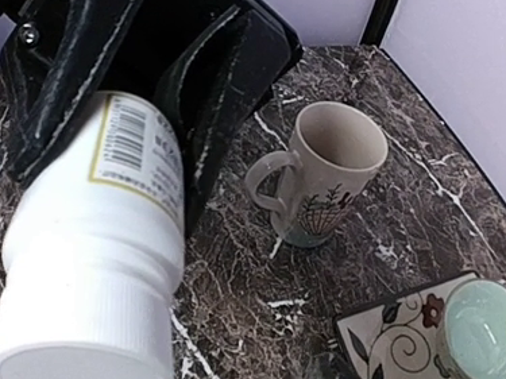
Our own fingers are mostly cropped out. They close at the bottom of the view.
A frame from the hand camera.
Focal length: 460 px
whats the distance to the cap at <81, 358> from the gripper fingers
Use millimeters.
46 millimeters
